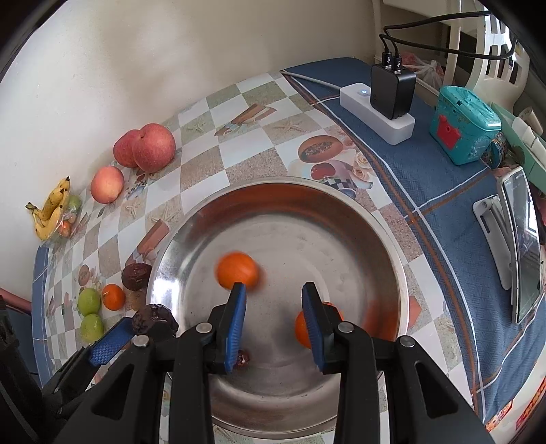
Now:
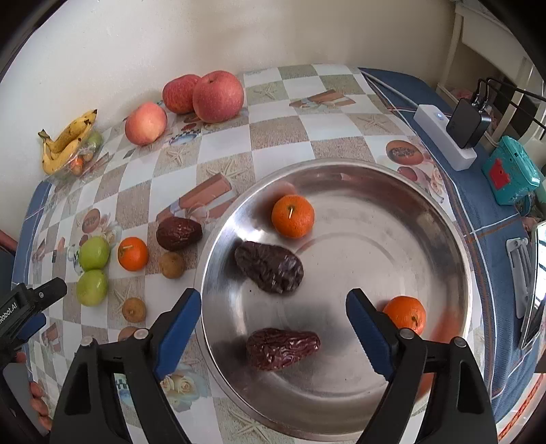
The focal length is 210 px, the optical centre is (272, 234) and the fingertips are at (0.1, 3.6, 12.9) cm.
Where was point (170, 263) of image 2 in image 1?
[135, 300]
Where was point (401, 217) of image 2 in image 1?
[316, 220]
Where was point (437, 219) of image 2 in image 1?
[351, 213]
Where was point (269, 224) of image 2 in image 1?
[197, 255]
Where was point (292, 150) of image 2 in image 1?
[211, 183]
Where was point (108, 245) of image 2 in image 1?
[98, 293]
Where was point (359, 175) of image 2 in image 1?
[261, 192]
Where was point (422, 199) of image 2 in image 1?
[330, 197]
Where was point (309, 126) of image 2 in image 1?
[226, 154]
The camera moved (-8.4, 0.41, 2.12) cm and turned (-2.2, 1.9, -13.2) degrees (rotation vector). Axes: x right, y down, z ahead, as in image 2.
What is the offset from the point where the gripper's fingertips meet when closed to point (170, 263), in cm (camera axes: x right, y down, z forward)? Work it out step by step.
Match in image 1: (135, 300)
Lens distortion: too large to triangulate
Depth by eye ≈ 16.7 cm
Right of the camera ≈ -8.8 cm
Down from the camera ≈ 2.5 cm
Offset = (right, down, depth) - fingertips = (-8.8, 2.5, 16.7) - (0.1, 3.6, 12.9) = (-8.9, -1.1, 3.8) cm
Between the fingers? no
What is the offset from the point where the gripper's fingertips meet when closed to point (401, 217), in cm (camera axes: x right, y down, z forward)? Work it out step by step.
Match in image 1: (316, 220)
Lens distortion: too large to triangulate
Depth by eye ≈ 16.8 cm
Right of the camera ≈ 12.0 cm
Down from the camera ≈ -1.6 cm
Offset = (right, down, depth) - fingertips = (12.0, -1.6, 16.8) - (0.1, 3.6, 12.9) = (11.9, -5.2, 3.9) cm
Between the fingers? no
